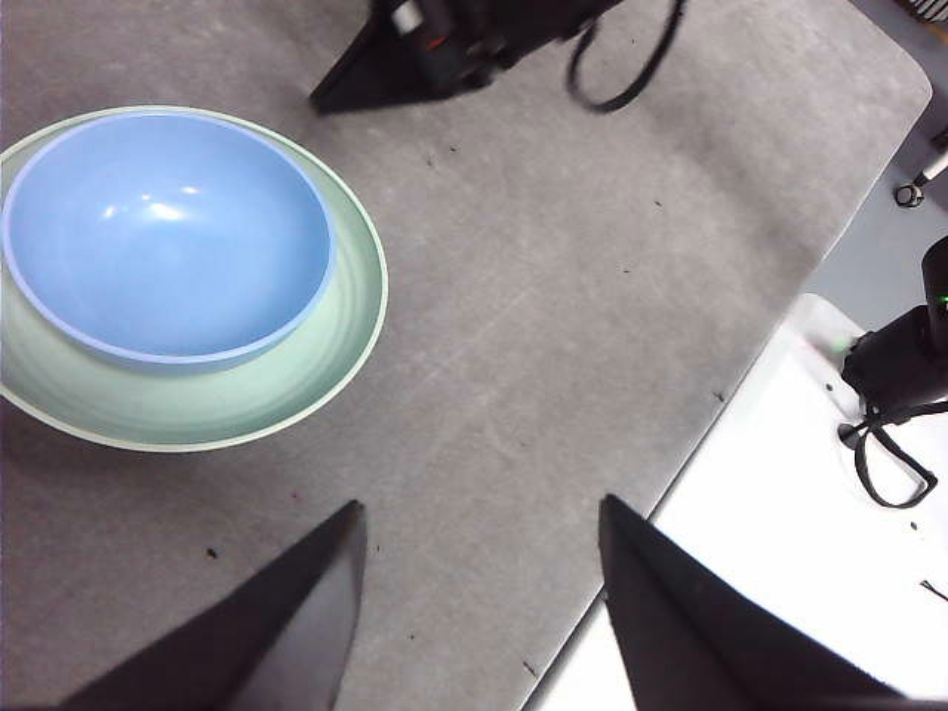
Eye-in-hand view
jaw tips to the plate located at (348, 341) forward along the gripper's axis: 8.1 in
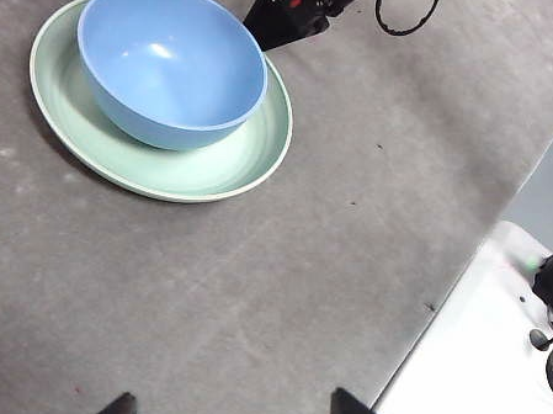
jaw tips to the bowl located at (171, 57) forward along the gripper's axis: 15.1 in
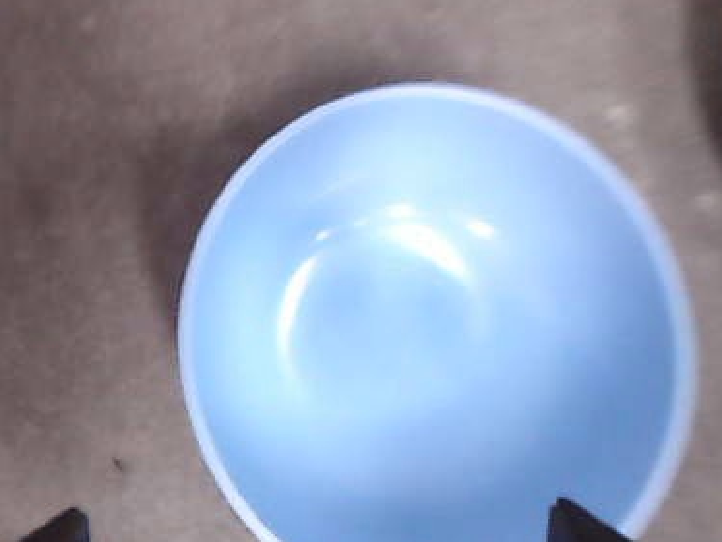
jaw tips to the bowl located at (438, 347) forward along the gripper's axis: 5.9 in
